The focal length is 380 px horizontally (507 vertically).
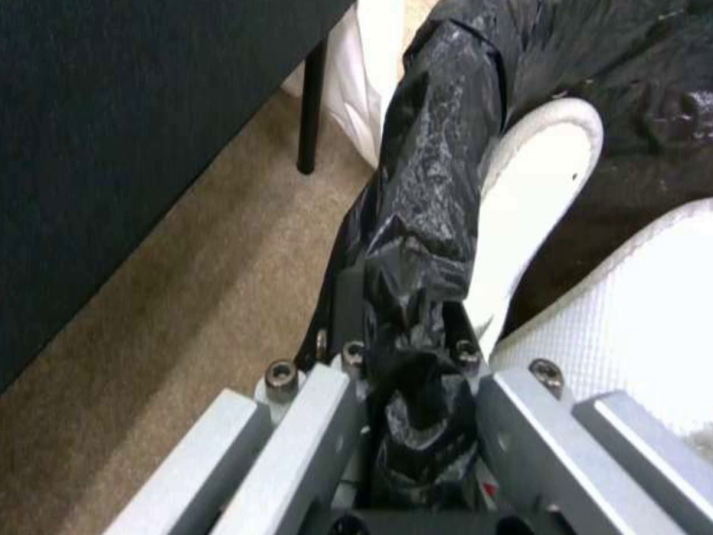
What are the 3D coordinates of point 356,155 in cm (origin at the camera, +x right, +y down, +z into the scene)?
(0.0, -12.6, 56.2)

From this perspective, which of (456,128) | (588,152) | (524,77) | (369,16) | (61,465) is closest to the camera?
(456,128)

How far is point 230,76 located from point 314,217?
0.258 meters

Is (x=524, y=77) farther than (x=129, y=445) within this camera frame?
No

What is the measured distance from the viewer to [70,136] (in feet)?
0.540

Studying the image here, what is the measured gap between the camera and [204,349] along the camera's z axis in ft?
1.332

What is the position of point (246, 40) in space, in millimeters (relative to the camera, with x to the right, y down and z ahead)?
(-75, -116, 252)

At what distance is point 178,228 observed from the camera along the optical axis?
45.3 centimetres

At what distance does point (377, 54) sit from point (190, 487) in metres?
0.426

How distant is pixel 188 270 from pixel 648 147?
1.395 ft

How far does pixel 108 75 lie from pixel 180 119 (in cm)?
5.7

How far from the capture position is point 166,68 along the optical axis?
198 millimetres

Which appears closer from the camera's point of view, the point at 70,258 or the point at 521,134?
the point at 521,134

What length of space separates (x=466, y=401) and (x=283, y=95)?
554 millimetres

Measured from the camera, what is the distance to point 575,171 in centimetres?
17.8

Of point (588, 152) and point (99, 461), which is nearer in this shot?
point (588, 152)

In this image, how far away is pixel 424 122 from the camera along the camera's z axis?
119mm

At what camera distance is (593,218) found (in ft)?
0.664

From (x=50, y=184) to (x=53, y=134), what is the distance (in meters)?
0.019

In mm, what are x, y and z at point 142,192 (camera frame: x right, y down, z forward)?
(-129, -34, 223)

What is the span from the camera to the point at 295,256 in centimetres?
47.6

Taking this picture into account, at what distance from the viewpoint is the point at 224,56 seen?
0.238 metres

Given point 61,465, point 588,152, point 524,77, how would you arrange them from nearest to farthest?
point 524,77
point 588,152
point 61,465
